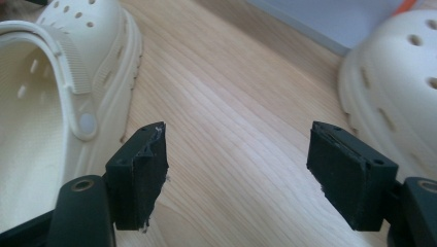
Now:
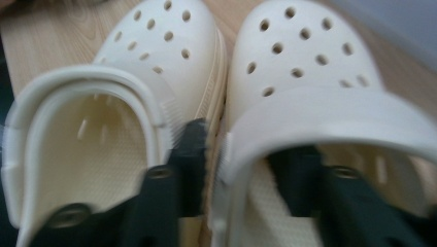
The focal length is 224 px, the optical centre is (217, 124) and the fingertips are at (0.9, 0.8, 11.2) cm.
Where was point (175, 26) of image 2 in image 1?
[83, 8]
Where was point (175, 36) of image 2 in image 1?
[83, 14]
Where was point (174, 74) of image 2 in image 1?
[79, 35]
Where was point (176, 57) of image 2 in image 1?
[82, 26]
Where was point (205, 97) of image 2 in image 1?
[111, 55]
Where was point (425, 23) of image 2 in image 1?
out of view
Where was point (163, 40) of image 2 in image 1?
[74, 18]
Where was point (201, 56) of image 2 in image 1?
[104, 26]
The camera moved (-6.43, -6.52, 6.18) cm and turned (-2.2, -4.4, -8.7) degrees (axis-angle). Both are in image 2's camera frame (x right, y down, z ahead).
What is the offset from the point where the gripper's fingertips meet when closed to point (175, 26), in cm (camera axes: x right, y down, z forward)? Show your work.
Same point in image 1: (83, 8)
Lens distortion: small
Without the rotation = (83, 8) rotated by (2.2, 4.4, 8.7) degrees = (122, -16)
Disparity in x = 122 - 175 = -53 px
Pixels from centre = 122 - 217 = -95 px
Depth = (focal length * move right - pixels from centre * move ahead) / disparity = (224 * (-6.43) - (-95) * 6.18) / (-53) = (-1440.32 - (-587.1)) / (-53) = -853.22 / (-53) = 16.1 cm
Right of the camera = (x - centre x) * depth / focal length = (175 - 217) * 16.1 / 224 = -3.0 cm
Down from the camera = (y - centre y) * depth / focal length = (26 - 124) * 16.1 / 224 = -7.0 cm
From the fingertips = (right, down, depth) - fingertips = (-3.0, -7.0, 16.1) - (0.9, 0.8, 11.2) = (-3.9, -7.8, 4.9) cm
Between the fingers? no
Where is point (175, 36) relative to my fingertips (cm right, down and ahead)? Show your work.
Same point in image 1: (83, 14)
Lens distortion: small
Without the rotation = (83, 14) rotated by (2.2, 4.4, 8.7) degrees = (121, -10)
Disparity in x = 121 - 175 = -54 px
Pixels from centre = 121 - 217 = -96 px
Depth = (focal length * move right - pixels from centre * move ahead) / disparity = (224 * (-6.43) - (-96) * 6.18) / (-54) = (-1440.32 - (-593.28)) / (-54) = -847.04 / (-54) = 15.7 cm
Right of the camera = (x - centre x) * depth / focal length = (175 - 217) * 15.7 / 224 = -2.9 cm
Down from the camera = (y - centre y) * depth / focal length = (36 - 124) * 15.7 / 224 = -6.2 cm
From the fingertips = (right, down, depth) - fingertips = (-2.9, -6.2, 15.7) - (0.9, 0.8, 11.2) = (-3.8, -7.0, 4.5) cm
Between the fingers? no
